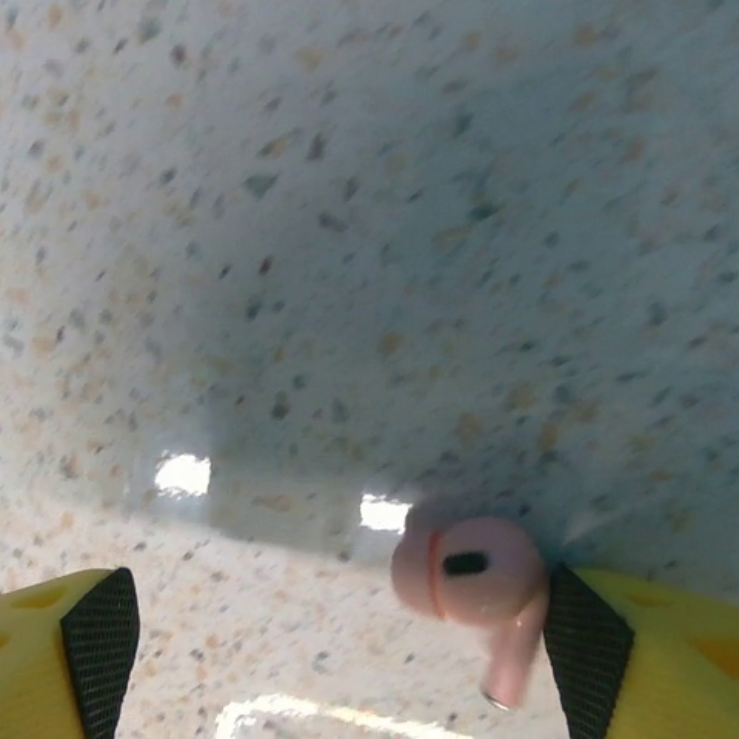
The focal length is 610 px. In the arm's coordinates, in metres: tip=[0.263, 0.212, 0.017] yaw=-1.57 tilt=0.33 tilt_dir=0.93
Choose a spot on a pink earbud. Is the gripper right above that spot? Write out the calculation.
Pink earbud: pixel (470, 578)
Spot straight below the gripper: (353, 567)
Error right in the picture: about 0.020 m
Error up in the picture: about 0.007 m
Picture right, in the arm's axes = (cos(yaw), sin(yaw)) = (cos(-1.57), sin(-1.57)) = (0.001, -1.000)
Picture up, in the arm's axes = (-sin(yaw), cos(yaw)) = (1.000, 0.001)
Move = error right * picture right + error up * picture up = 0.020 * (0.001, -1.000) + 0.007 * (1.000, 0.001) = (0.007, -0.020) m
New position = tip + move = (0.263, 0.212) + (0.007, -0.020) = (0.270, 0.192) m
Length of the move = sqrt(0.007^2 + (-0.020)^2) = 0.021 m
Lined up (within 0.02 m)? 0.021 >= 0.02, so no
